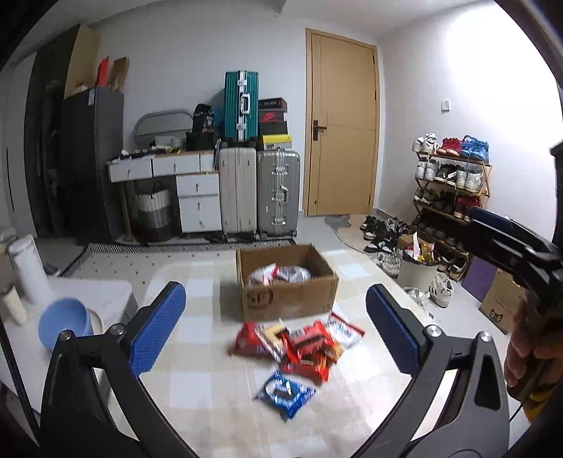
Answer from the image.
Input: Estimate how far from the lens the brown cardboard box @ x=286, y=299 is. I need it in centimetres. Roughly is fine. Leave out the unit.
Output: 52
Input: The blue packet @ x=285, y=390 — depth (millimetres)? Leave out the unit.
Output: 321
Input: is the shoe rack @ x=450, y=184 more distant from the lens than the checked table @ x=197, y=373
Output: Yes.
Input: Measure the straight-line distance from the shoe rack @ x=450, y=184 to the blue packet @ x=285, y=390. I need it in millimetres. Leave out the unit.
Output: 2075
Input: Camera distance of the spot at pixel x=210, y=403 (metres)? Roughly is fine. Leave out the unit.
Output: 0.29
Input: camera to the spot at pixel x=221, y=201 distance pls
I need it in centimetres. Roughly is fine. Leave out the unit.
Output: 206
